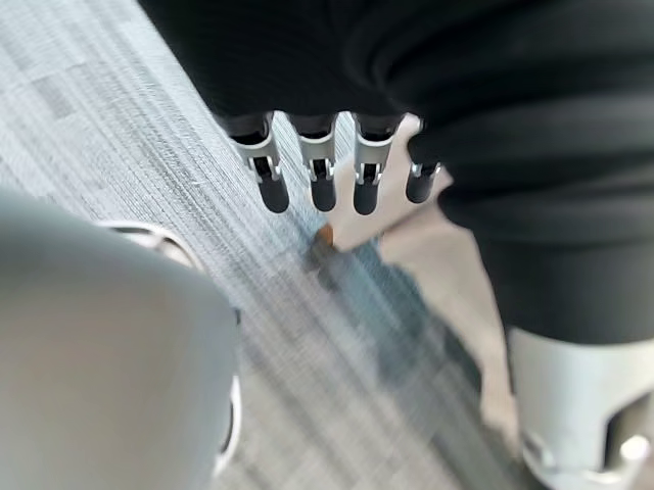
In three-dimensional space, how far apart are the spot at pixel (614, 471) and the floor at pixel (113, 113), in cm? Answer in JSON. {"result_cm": 64.4}
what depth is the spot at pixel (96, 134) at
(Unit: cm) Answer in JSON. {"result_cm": 47.1}
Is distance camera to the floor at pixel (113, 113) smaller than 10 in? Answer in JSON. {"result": false}
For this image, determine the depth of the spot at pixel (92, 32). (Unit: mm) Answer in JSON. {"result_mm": 477}
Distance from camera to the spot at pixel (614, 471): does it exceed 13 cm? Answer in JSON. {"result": false}
